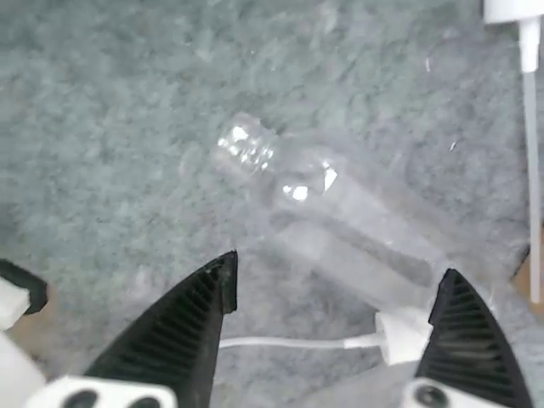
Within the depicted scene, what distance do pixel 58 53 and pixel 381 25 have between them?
113 mm

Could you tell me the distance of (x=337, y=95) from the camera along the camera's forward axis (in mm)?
141

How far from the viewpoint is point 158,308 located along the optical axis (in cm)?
10.2

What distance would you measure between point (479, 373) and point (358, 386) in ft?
0.445

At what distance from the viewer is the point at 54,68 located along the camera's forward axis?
0.449 feet

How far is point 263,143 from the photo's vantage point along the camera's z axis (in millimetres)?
148

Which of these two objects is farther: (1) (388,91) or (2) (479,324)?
(1) (388,91)

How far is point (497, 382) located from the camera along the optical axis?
78 millimetres

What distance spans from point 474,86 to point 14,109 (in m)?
0.170

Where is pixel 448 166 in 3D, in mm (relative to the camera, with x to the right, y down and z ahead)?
(67, -15, 154)

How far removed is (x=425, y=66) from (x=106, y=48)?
113 mm

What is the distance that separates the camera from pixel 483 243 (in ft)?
0.551

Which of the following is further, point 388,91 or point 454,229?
point 454,229

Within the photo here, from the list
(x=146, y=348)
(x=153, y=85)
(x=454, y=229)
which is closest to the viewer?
(x=146, y=348)

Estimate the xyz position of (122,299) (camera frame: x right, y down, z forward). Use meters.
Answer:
(-0.072, 0.044, 0.177)

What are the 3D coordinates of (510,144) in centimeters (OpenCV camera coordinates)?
(9.0, -2.3, 15.0)

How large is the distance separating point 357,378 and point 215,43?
0.568 feet

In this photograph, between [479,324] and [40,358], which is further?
[40,358]

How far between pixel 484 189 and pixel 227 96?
0.110m

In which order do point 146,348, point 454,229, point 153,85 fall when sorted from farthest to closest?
point 454,229, point 153,85, point 146,348

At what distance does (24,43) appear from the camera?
133 millimetres

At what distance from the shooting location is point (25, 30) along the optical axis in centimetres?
13.2

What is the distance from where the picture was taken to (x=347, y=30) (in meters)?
0.133
